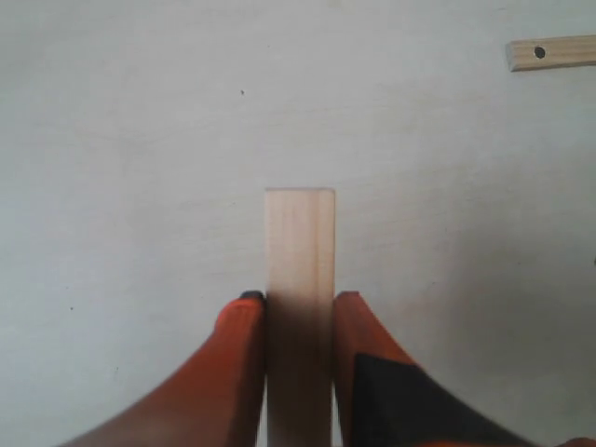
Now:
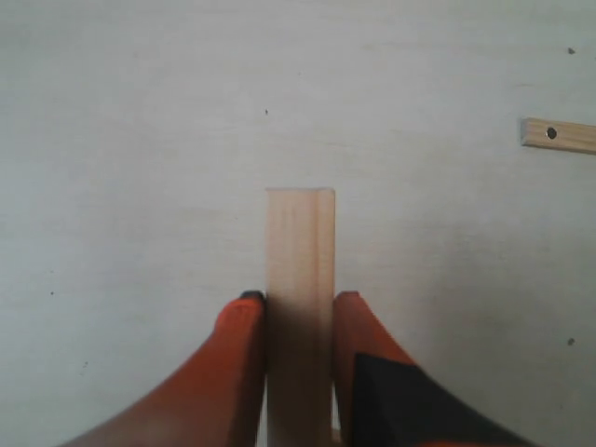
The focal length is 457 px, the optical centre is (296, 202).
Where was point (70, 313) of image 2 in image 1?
[91, 324]
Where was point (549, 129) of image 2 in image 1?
[537, 49]
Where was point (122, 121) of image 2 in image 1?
[103, 131]
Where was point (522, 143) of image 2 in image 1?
[511, 69]
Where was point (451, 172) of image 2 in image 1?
[441, 114]
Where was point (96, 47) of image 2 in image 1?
[63, 63]
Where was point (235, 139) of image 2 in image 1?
[216, 126]
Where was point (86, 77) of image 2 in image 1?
[59, 96]
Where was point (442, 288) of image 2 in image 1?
[453, 232]
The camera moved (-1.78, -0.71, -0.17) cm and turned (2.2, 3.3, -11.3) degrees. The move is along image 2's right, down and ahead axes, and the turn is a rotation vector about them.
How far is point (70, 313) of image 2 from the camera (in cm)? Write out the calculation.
In image 1: (91, 324)
Lens distortion: small
With the camera's turn undone = (91, 324) rotated by (-2.2, -3.3, 11.3) degrees = (34, 300)
Parallax in x = 34 - 70 = -36 px
Pixels from centre = 34 - 296 = -262 px
Depth = (focal length · move right - pixels from centre · move ahead) / parallax = (457 · (-1.78) - (-262) · (-0.17)) / (-36) = (-813.46 - 44.54) / (-36) = -858 / (-36) = 23.8 cm
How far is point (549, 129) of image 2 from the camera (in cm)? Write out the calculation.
In image 1: (537, 49)
Lens distortion: small
With the camera's turn undone = (537, 49) rotated by (-2.2, -3.3, 11.3) degrees = (525, 118)
Parallax in x = 525 - 549 = -24 px
Pixels from centre = 525 - 296 = 229 px
Depth = (focal length · move right - pixels from centre · move ahead) / parallax = (457 · (-1.78) - 229 · (-0.17)) / (-24) = (-813.46 - (-38.93)) / (-24) = -774.53 / (-24) = 32.3 cm
